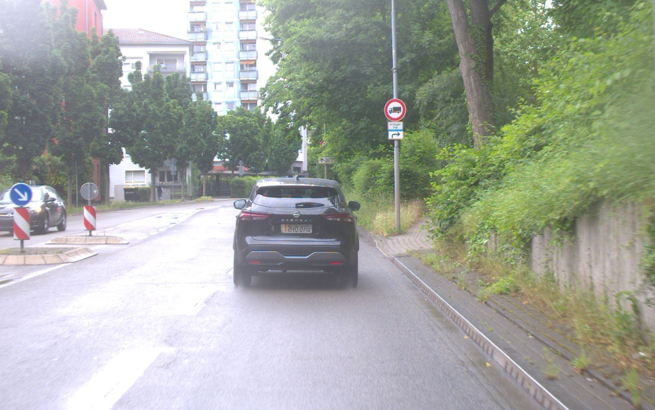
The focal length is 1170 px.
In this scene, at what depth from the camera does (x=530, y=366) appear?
29.6 feet

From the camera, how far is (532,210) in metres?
13.6

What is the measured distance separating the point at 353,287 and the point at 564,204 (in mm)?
5465

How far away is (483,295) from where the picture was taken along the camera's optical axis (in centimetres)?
1420

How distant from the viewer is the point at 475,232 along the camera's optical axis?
62.6 feet

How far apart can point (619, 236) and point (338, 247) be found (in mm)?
6463

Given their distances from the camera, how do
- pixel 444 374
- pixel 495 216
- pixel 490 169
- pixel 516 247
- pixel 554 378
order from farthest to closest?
pixel 490 169
pixel 495 216
pixel 516 247
pixel 444 374
pixel 554 378

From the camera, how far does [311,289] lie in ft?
53.1

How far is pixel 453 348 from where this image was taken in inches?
430

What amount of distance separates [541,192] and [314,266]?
4768 mm

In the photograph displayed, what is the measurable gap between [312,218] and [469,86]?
18.2 m

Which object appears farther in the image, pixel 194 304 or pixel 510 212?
pixel 510 212

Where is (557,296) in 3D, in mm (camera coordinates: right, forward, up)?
(2352, 11978, -923)

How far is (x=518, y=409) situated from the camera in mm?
7959

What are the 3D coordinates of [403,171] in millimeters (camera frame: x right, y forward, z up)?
(2358, 36287, 1028)

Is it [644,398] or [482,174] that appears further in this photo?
[482,174]

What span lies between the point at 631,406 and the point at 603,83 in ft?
21.5

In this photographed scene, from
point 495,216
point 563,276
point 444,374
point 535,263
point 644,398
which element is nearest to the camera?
point 644,398

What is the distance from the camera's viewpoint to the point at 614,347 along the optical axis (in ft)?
30.8

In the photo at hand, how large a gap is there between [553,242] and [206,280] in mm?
6764

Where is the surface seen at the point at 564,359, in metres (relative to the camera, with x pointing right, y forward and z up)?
(1.85, 9.16, -1.19)

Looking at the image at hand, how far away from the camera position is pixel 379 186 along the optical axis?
42575 mm

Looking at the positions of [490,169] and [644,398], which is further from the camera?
[490,169]
